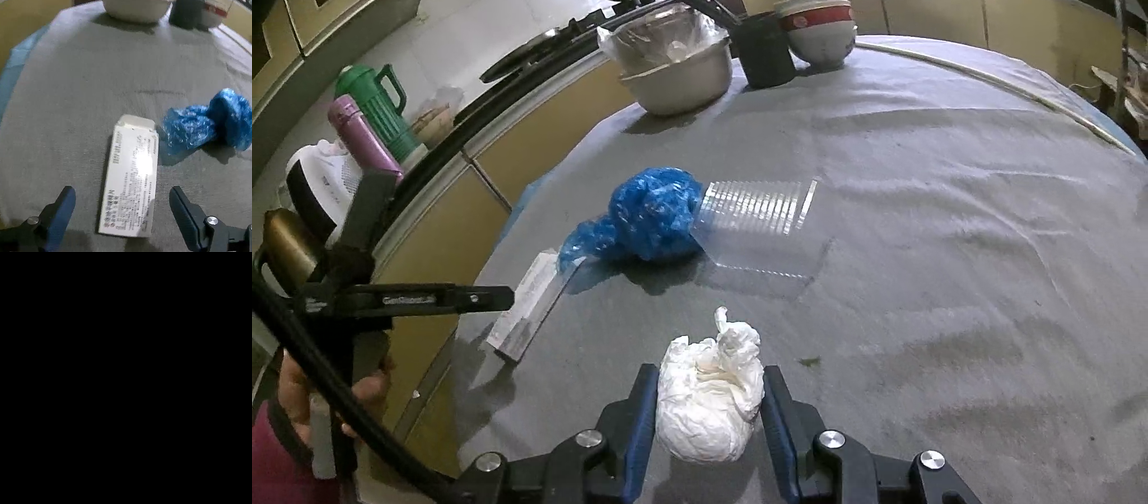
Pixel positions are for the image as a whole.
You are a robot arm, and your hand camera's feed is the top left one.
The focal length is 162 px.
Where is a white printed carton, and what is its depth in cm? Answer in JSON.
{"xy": [131, 179], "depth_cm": 14.2}
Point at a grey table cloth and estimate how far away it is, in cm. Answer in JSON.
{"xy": [95, 85], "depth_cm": 19.6}
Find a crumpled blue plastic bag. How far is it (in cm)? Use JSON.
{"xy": [211, 127], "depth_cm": 16.1}
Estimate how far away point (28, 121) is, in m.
0.17
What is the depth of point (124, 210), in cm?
13.3
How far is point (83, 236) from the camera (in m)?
0.13
